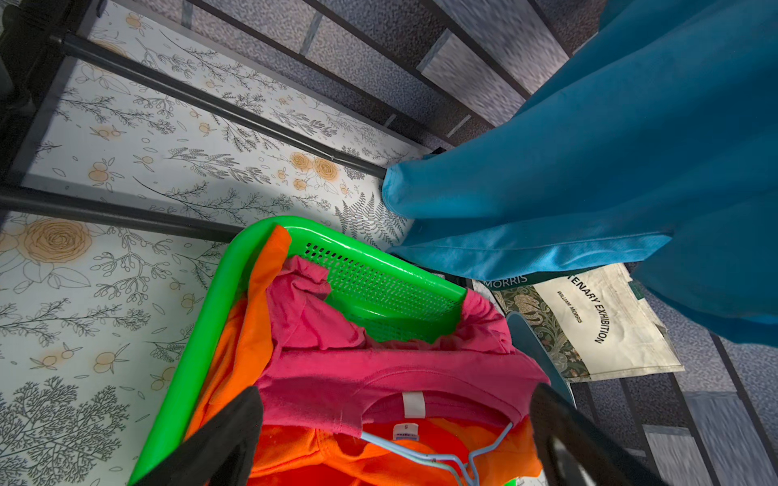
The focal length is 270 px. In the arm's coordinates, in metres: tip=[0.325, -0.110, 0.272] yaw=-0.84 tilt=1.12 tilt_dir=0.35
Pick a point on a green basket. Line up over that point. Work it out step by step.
Green basket: pixel (387, 296)
Spot straight below the gripper: (238, 405)
Offset right in the image ≈ 0.146 m
Offset up in the image ≈ 0.121 m
Image right, in the arm's axes = (cos(yaw), sin(yaw)) = (cos(-0.84), sin(-0.84)) = (0.667, -0.745)
Image up, in the arm's axes = (-sin(yaw), cos(yaw)) = (0.745, 0.667)
Move = offset right · image right + offset up · image up = 0.146 · (0.667, -0.745) + 0.121 · (0.745, 0.667) = (0.188, -0.028) m
Goal = tip + move = (0.325, -0.110) + (0.188, -0.028) = (0.513, -0.138) m
Length of the move = √(0.188² + (-0.028)²) = 0.190 m
Already lined up (within 0.02 m)? 0.190 ≥ 0.02, so no
